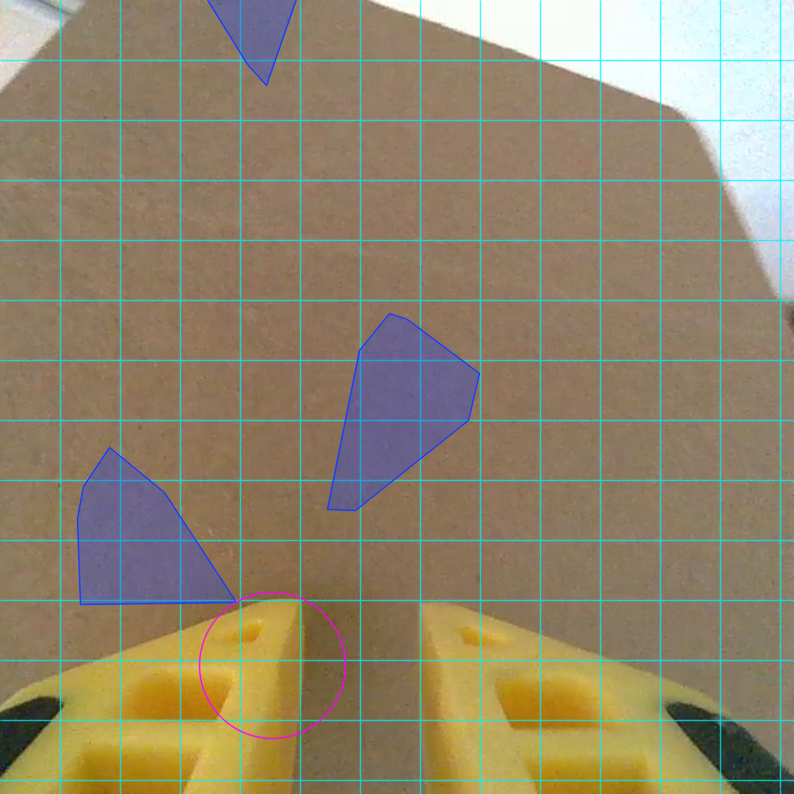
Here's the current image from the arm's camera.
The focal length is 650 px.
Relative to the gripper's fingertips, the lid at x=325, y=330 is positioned 6 mm left, 35 mm up and 29 mm forward.
